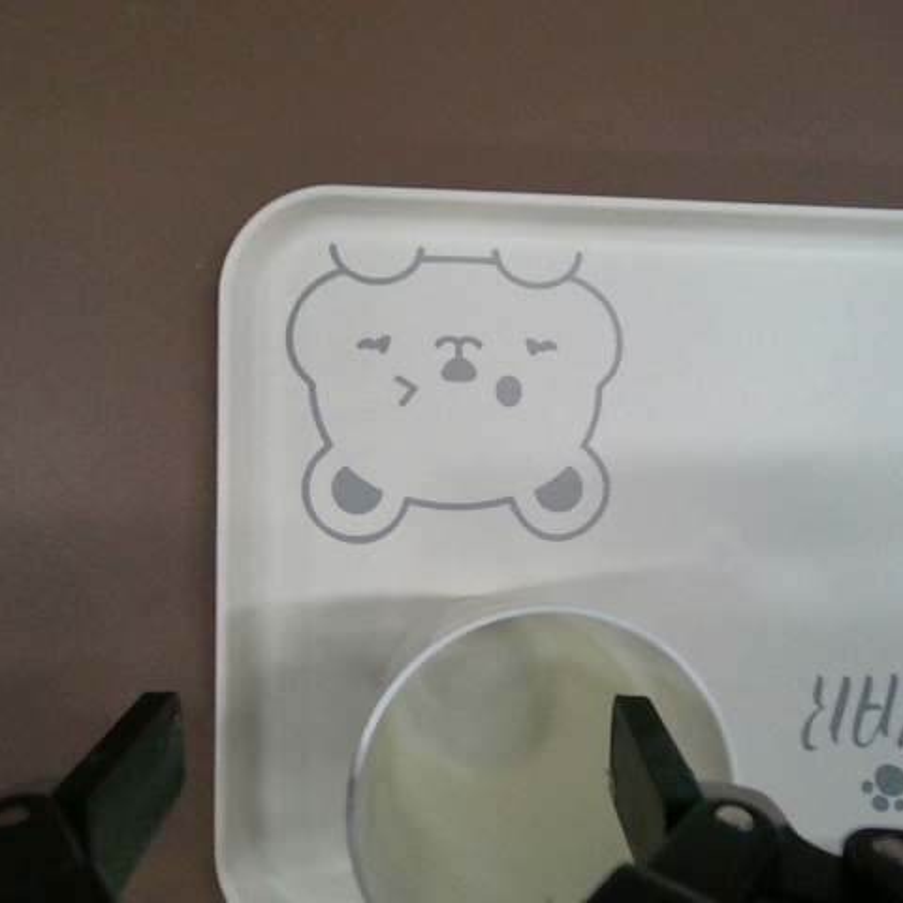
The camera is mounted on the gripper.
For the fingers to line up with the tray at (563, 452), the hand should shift 5 centimetres right.
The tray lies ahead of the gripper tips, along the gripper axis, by 7 centimetres.
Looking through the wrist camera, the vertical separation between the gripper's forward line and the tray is 6 centimetres up.
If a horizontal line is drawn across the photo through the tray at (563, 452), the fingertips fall below it.
